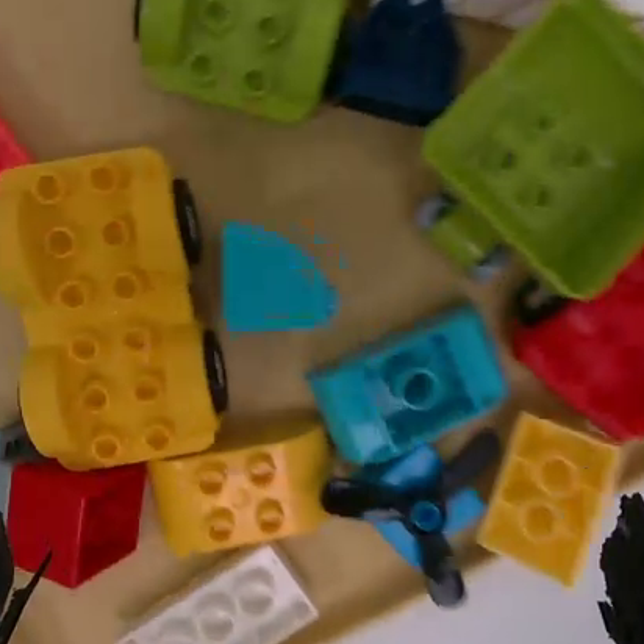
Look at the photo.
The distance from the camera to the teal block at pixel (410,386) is 20 centimetres.
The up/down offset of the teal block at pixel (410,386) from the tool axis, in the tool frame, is 3 centimetres down.
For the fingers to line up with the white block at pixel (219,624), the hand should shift 3 centimetres to the left.
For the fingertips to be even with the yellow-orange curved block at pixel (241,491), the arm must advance 9 centimetres.
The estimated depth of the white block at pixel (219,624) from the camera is 21 centimetres.
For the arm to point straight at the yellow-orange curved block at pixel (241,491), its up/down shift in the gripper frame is 6 centimetres down.
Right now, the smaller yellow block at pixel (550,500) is 13 centimetres from the gripper tips.
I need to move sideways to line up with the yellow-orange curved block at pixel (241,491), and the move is 2 centimetres to the left.
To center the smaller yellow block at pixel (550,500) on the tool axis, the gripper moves 8 centimetres to the right and 7 centimetres down.
